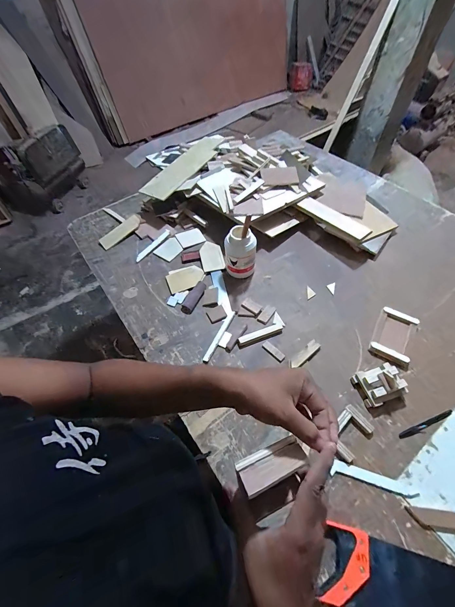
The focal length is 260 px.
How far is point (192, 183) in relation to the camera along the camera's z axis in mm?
981

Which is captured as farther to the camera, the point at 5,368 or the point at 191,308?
the point at 191,308

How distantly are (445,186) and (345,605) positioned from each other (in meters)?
2.753

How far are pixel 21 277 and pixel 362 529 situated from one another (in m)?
2.346

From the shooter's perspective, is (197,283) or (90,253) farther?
(90,253)

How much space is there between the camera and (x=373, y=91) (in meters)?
1.397

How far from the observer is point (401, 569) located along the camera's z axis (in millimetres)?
469

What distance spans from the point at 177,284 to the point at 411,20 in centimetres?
157.1

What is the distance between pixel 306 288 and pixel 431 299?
0.359 metres

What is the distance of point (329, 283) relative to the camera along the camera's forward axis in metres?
0.822

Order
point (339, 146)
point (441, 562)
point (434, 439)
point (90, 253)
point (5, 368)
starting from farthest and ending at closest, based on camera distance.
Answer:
point (339, 146)
point (90, 253)
point (434, 439)
point (441, 562)
point (5, 368)

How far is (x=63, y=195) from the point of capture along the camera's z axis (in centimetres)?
226.6

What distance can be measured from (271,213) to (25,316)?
1.785 metres

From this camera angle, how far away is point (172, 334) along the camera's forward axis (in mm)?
760

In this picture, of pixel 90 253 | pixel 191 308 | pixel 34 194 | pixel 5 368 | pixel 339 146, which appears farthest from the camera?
pixel 34 194

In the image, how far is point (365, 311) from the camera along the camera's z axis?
2.463ft

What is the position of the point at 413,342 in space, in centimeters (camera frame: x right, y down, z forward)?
(51.4, 10.9, 71.6)

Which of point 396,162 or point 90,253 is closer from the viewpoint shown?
point 90,253

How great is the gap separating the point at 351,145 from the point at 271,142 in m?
0.641

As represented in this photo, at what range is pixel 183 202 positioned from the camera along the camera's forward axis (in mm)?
980

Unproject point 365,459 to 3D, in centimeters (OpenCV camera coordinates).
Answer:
(30.1, 34.1, 56.6)

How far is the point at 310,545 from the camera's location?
0.247 meters

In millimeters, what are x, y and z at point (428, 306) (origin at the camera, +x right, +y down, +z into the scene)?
(590, 10, 759)
